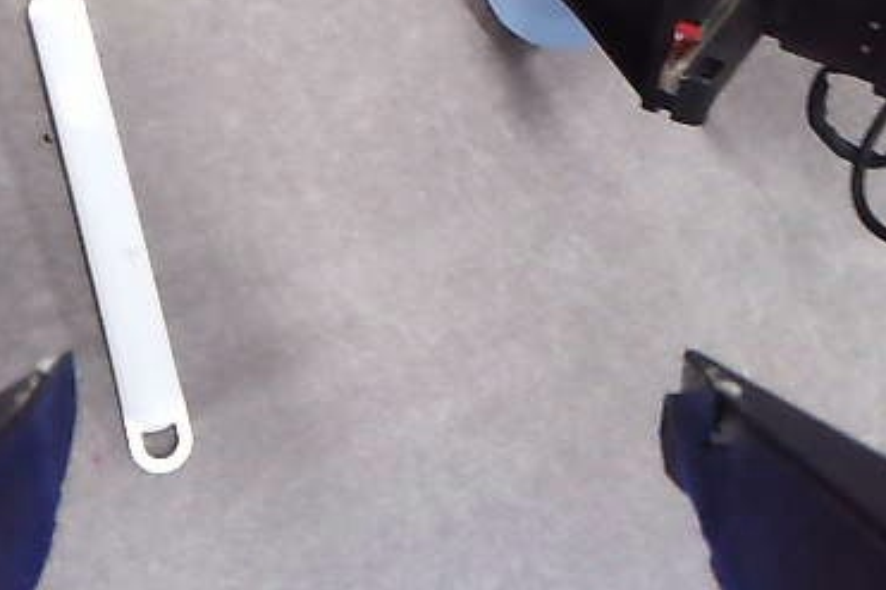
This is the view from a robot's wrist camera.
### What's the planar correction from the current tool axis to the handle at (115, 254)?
The gripper should go 8.3 cm left and 7.3 cm down.

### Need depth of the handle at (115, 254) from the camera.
It's 34.5 cm away.

